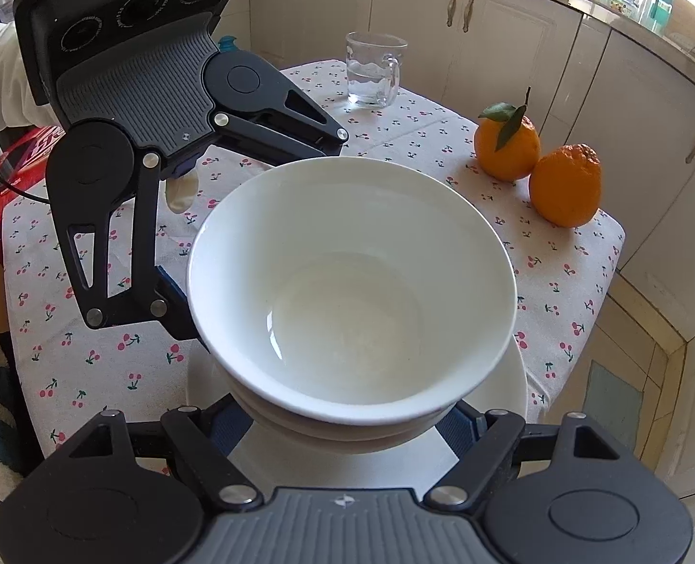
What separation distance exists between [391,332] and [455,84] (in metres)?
1.222

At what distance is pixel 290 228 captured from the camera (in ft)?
0.459

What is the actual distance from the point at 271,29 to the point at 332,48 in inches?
18.26

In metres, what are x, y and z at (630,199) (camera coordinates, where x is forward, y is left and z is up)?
(0.805, -0.850, 0.268)

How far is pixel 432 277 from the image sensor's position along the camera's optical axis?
0.135m

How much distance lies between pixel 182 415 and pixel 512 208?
0.361 metres

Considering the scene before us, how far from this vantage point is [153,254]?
0.129 meters

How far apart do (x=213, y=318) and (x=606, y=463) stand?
0.107m

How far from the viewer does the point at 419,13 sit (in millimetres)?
971

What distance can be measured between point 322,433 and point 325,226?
8.4cm

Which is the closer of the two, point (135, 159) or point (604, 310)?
point (135, 159)

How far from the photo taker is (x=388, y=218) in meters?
0.145

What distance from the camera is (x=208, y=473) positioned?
0.060 metres

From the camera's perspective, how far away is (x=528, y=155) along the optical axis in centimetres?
33.2

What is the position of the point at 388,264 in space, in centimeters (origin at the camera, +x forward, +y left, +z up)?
(14.7, -1.7, 0.7)

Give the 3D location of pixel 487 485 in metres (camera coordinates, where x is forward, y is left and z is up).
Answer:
(0.058, -0.028, -0.039)

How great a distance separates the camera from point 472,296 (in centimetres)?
11.7

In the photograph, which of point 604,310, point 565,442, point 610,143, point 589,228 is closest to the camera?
point 565,442

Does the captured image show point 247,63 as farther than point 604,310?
No

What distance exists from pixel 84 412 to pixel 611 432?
1.102 metres

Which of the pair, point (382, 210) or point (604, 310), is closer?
point (382, 210)

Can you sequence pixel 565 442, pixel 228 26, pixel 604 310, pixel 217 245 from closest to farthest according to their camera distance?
pixel 565 442
pixel 217 245
pixel 604 310
pixel 228 26

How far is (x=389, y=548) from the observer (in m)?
0.041
